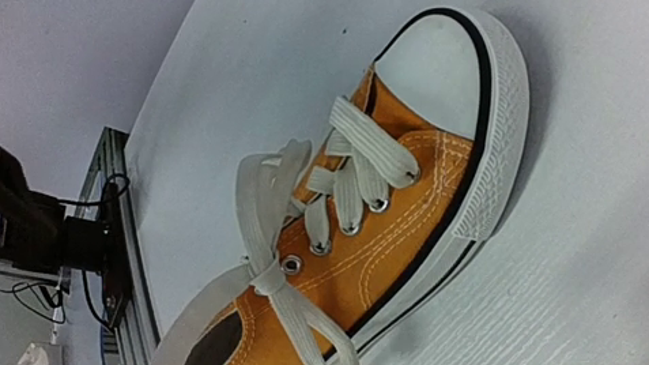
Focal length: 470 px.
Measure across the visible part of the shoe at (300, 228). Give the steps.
Real size ≈ 9.6 cm
Endpoints: (238, 171), (400, 319)
Size in the image = √((400 - 238)² + (319 - 171)²) = 219 px
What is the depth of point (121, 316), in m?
0.45
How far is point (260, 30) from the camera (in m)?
0.38
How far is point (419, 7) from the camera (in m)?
0.25
